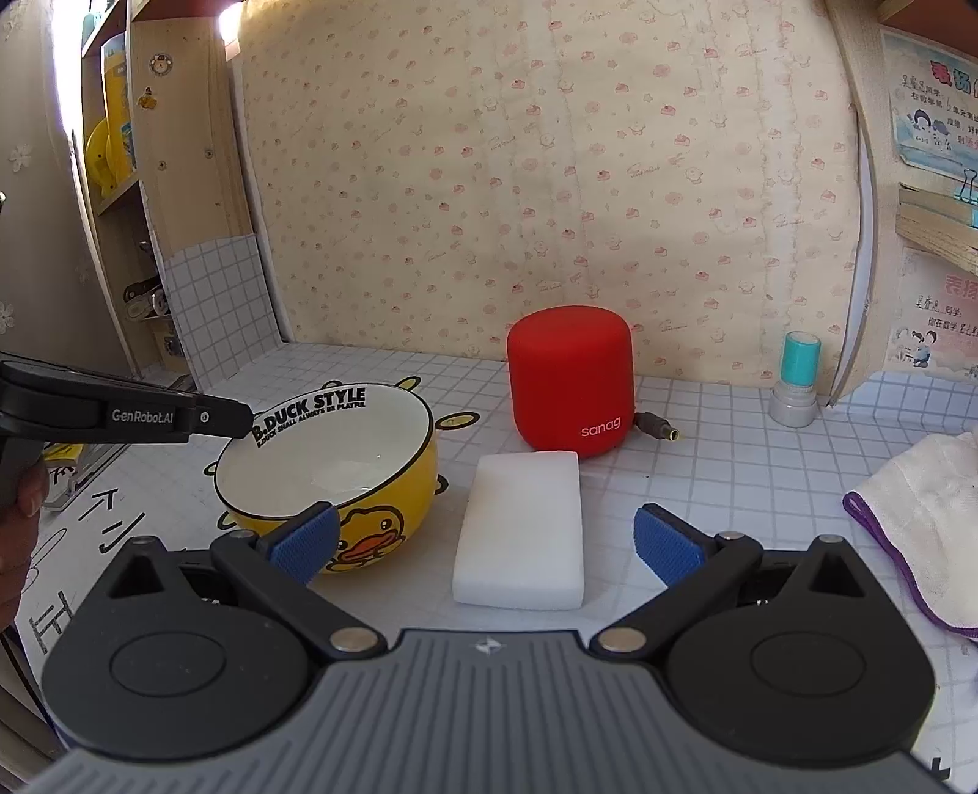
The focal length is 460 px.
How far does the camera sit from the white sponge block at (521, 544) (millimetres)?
Maybe 202 mm.

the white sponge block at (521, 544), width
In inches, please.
The white sponge block at (521, 544): about 2.3 in.

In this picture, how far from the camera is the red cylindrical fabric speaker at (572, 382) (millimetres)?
Roughly 251 mm.

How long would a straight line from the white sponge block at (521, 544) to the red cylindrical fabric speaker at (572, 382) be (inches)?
It comes to 3.8 in.

